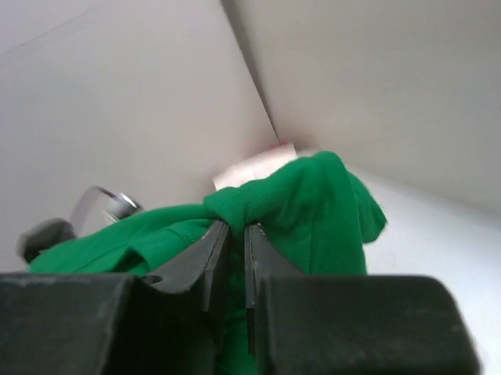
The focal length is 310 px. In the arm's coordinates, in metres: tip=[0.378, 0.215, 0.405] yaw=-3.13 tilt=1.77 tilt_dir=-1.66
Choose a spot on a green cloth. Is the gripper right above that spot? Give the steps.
Green cloth: pixel (315, 210)
Going straight down, the gripper lands at: (237, 226)
Gap right in the image ≈ 0.036 m
Gap up in the image ≈ 0.007 m
Image right, in the arm's axes = (cos(yaw), sin(yaw)) = (cos(-3.13), sin(-3.13)) = (-1.000, -0.012)
Image up, in the arm's axes = (-sin(yaw), cos(yaw)) = (0.012, -1.000)
Move = gap right × image right + gap up × image up = 0.036 × (-1.000, -0.012) + 0.007 × (0.012, -1.000) = (-0.036, -0.007) m
Target = tip + move = (0.378, 0.215) + (-0.036, -0.007) = (0.342, 0.208) m
Distance to move = √((-0.036)² + (-0.007)²) = 0.037 m
Lined up (within 0.02 m)? 0.037 ≥ 0.02, so no
